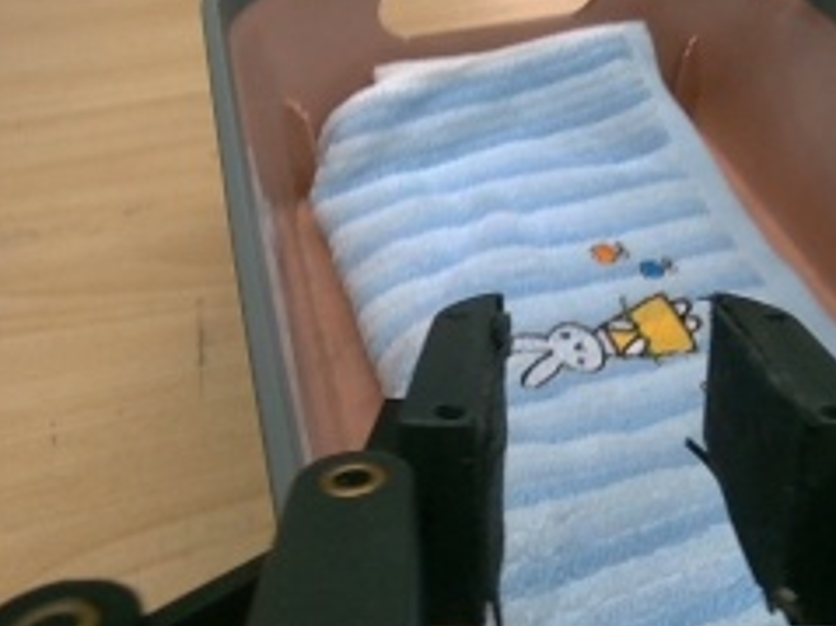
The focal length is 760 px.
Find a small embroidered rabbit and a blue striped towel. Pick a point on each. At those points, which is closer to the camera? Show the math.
Small embroidered rabbit: at (648, 330), depth ≈ 23.1 cm
Blue striped towel: at (519, 183), depth ≈ 26.6 cm
Compare the depths: 23.1 < 26.6
Answer: small embroidered rabbit
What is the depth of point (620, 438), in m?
0.20
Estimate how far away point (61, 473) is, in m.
0.21
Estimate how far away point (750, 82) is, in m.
0.28
